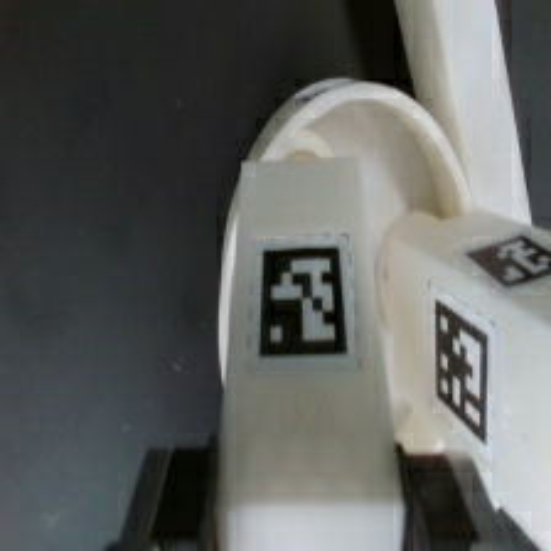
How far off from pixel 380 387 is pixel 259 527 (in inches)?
1.00

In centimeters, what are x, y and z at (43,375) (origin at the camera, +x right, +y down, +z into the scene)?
(-9.9, 2.5, 16.3)

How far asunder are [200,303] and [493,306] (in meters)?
0.112

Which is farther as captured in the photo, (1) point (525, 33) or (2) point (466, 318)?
(1) point (525, 33)

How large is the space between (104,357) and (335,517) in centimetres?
13.2

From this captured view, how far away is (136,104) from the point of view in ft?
0.500

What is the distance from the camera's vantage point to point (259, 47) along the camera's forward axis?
0.510 ft

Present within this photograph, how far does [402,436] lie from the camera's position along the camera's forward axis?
0.554 ft

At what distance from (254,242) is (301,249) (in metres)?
0.015

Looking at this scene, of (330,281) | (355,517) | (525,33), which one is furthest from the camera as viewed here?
(525,33)

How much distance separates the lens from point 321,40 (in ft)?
0.520

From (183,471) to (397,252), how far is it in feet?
0.295

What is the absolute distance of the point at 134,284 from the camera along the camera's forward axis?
16.3 cm

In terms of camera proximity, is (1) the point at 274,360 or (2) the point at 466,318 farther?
(2) the point at 466,318

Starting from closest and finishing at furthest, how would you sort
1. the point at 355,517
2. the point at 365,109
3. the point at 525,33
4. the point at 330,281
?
1. the point at 355,517
2. the point at 330,281
3. the point at 365,109
4. the point at 525,33

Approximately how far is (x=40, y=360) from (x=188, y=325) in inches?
2.38

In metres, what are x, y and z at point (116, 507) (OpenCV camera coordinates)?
(-0.074, 0.061, 0.177)

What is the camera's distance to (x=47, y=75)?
147 mm

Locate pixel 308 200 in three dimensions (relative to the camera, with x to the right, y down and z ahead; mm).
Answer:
(7, -10, 98)

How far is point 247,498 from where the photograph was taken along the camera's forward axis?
6.4cm

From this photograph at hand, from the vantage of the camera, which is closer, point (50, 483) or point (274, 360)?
point (274, 360)

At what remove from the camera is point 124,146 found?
0.154 m

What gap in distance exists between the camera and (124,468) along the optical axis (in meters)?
0.175
